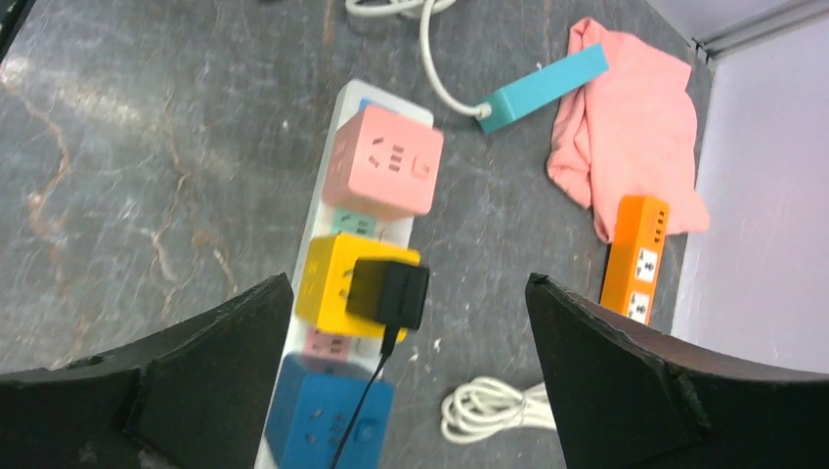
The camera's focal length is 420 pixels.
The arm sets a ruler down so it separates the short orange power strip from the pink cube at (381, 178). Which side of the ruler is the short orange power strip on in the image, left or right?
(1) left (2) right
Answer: (2) right
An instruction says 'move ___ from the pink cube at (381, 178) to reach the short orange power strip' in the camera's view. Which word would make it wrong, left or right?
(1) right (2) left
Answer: (2) left
